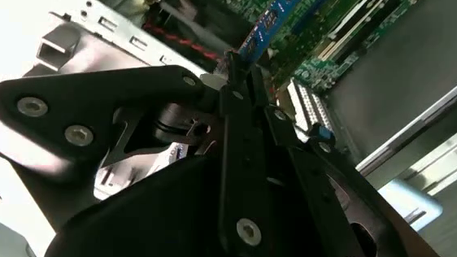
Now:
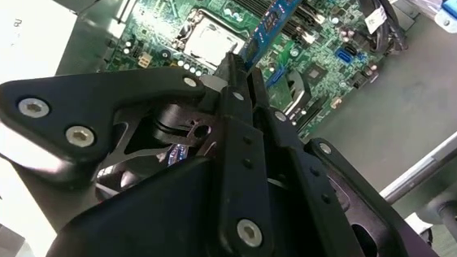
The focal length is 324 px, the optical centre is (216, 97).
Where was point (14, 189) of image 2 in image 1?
on the gripper
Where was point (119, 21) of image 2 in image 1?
out of view
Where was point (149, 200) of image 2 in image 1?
on the gripper
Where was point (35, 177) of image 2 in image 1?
on the gripper
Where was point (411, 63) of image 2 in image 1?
out of view
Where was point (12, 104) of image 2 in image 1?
on the gripper
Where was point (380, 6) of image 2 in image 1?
out of view
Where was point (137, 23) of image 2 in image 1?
out of view
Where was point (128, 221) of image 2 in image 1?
on the gripper
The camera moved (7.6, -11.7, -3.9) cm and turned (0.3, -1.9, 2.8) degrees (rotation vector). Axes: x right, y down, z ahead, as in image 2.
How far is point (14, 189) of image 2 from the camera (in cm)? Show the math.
Same point in image 1: it moves with the camera, so can't triangulate
Depth ≈ 7.2 cm
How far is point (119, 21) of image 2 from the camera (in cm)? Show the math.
Same point in image 1: out of view, so can't triangulate
Depth ≈ 33.8 cm
